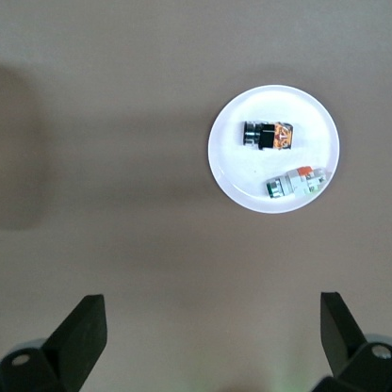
[request] Would moving the gripper 18 centimetres in its pointing direction leave it still before the plate near x=272, y=104?
(A) Yes
(B) No
[reply] A
[request] how to center the jaws on the plate near x=272, y=104? left or right, up or down, how much
(A) left 6.3 centimetres, up 10.6 centimetres
(B) right 6.3 centimetres, down 10.6 centimetres
(C) right 6.3 centimetres, up 10.6 centimetres
(D) left 6.3 centimetres, down 10.6 centimetres
[reply] C
